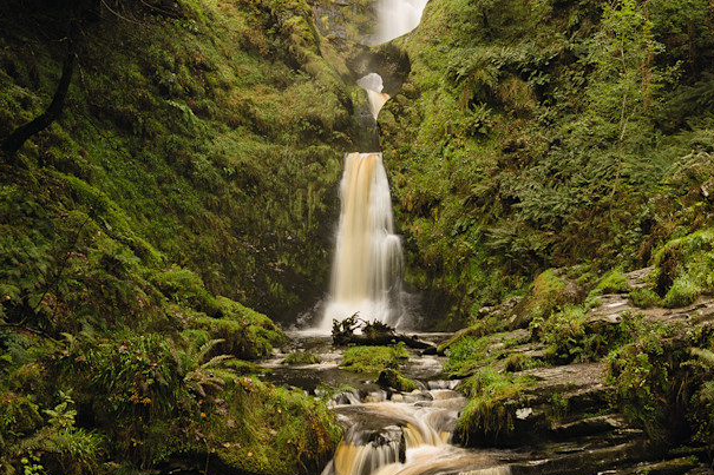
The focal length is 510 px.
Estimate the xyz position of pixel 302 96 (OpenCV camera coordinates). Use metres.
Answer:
(-2.25, -5.92, 20.93)

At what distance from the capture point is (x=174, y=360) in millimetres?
6047

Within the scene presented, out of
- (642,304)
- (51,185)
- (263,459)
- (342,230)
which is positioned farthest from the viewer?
(342,230)

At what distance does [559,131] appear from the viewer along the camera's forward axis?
13.9m

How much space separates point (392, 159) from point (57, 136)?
12.2 m

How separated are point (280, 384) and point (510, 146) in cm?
999

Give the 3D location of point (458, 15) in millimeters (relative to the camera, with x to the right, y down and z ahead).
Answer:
(3793, -8286, 18548)

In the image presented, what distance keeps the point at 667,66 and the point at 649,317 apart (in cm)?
911

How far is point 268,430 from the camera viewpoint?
21.0ft

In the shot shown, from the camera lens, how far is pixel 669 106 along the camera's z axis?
11830 millimetres

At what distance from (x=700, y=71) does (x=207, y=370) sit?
1347 centimetres

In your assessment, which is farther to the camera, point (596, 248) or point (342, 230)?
point (342, 230)

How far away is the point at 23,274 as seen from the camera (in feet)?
20.9

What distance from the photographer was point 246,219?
17014 millimetres

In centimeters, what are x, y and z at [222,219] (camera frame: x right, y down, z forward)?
(-428, -58, 1616)

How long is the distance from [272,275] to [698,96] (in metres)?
13.1

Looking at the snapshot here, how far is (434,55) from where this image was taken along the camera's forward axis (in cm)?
2123

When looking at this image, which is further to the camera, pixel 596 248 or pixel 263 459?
pixel 596 248

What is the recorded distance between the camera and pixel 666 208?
9898 mm

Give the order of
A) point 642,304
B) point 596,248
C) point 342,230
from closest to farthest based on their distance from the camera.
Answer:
point 642,304
point 596,248
point 342,230

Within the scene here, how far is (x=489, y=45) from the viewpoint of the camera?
58.3 ft

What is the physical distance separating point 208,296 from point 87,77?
22.5ft
